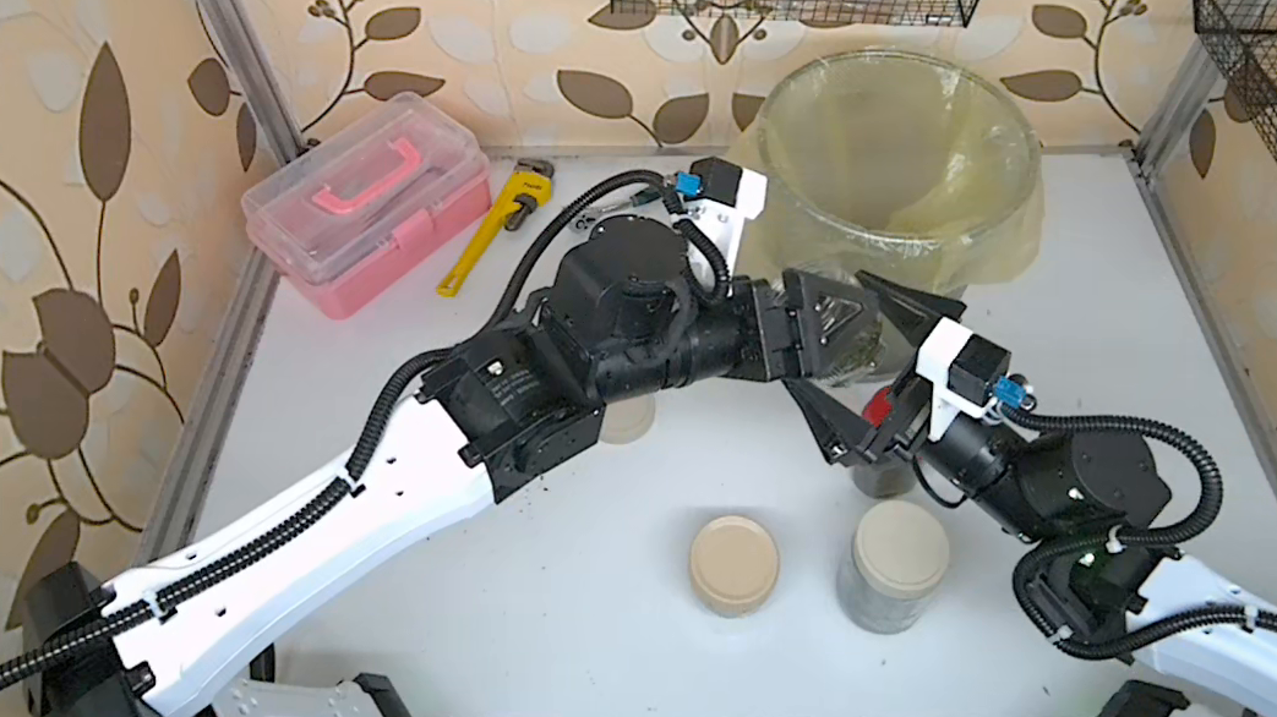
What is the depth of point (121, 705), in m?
0.39
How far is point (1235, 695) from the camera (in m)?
0.53
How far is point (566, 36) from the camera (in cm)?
111.8
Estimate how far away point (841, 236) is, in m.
0.79
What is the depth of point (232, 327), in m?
1.12
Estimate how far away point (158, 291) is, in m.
0.97
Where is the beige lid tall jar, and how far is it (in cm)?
(899, 549), 76.0 cm
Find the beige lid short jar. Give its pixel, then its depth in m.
(735, 567), 0.811 m
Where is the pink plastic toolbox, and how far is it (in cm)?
(348, 219), 101.4 cm
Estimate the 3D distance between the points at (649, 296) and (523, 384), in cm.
8.6
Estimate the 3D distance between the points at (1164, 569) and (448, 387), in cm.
46.2
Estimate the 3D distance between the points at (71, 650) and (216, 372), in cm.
74.1
